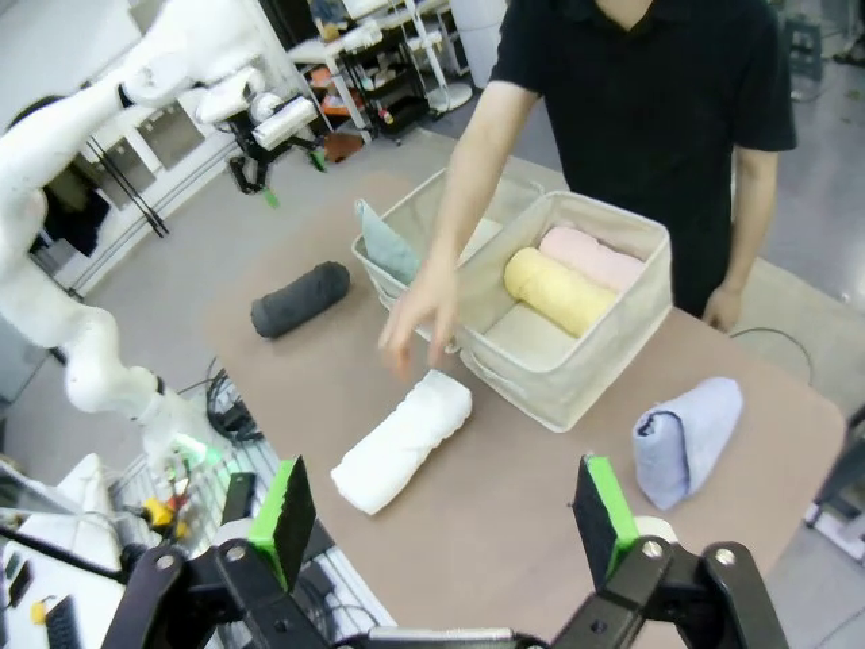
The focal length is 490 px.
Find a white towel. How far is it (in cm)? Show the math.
Pixel: (376, 469)
Opposite edges: (346, 499), (460, 385)
Size in the image = √((460 − 346)² + (499 − 385)²) = 161 px
Physical size ≈ 21.4 cm
Depth = focal length × physical size ÷ size in the image = 490 × 21.4 ÷ 161 = 65.1 cm
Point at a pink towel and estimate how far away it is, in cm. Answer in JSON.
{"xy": [611, 269], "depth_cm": 67.2}
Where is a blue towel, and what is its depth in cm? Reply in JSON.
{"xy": [683, 436], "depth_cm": 43.6}
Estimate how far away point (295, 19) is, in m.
3.511
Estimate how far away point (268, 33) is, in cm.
355.9
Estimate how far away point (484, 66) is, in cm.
306.0
